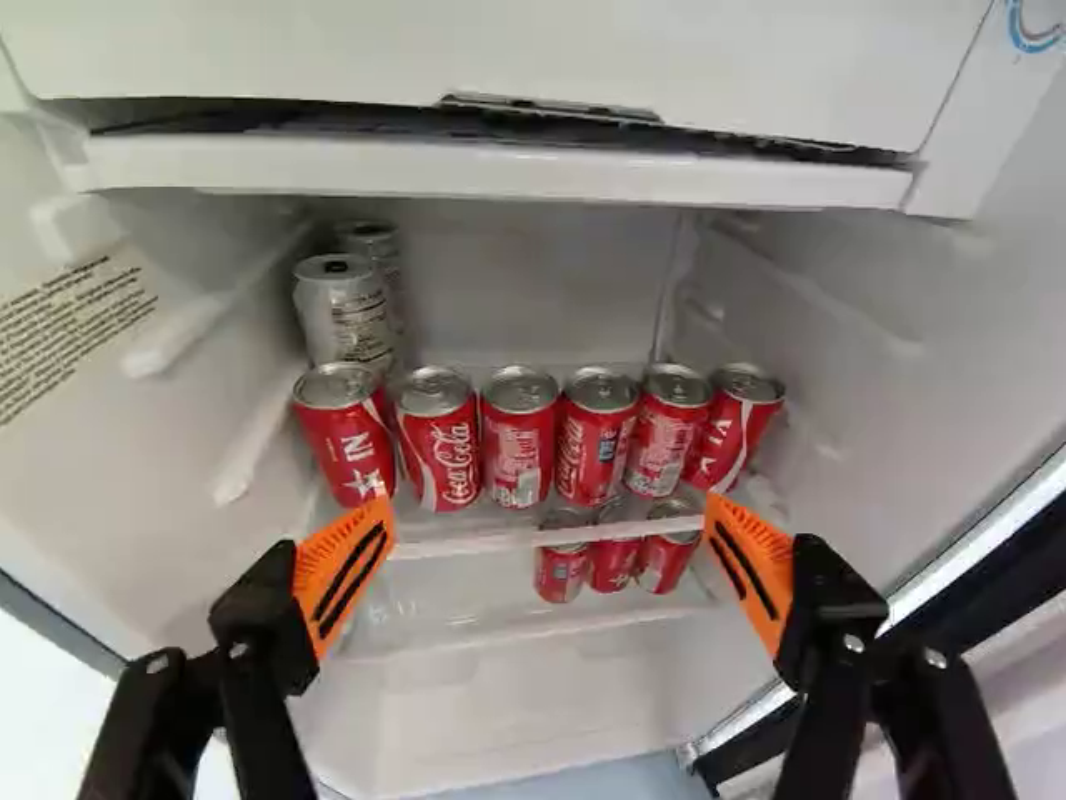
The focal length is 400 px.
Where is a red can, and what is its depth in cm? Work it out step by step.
Pixel: (338, 399)
Endpoints: (311, 445), (384, 421)
Size in pixels = sqrt((384 - 311)^2 + (445 - 421)^2) = 77 px
Physical size: about 5.0 cm
Depth = focal length * physical size / size in pixels = 400 * 5.0 / 77 = 26.0 cm
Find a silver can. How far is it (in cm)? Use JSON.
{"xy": [338, 295], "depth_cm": 27.0}
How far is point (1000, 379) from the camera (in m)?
0.189
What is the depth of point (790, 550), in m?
0.139
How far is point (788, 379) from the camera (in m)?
0.318
